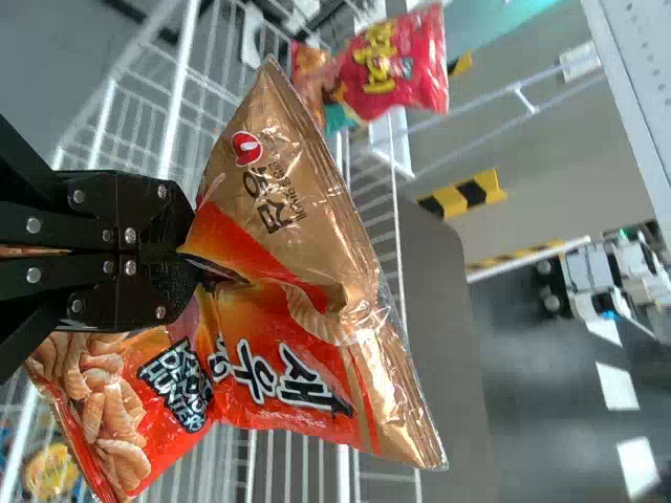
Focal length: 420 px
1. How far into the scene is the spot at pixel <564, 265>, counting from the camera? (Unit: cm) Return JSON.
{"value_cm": 389.1}
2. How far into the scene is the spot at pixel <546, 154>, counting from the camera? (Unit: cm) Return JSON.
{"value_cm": 143.6}
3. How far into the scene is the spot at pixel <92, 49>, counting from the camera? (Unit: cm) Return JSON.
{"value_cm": 137.7}
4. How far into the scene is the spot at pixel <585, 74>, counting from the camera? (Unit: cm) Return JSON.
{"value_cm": 141.5}
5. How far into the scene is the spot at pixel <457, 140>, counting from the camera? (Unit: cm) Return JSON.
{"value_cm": 171.7}
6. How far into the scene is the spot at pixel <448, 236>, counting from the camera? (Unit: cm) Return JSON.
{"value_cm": 123.5}
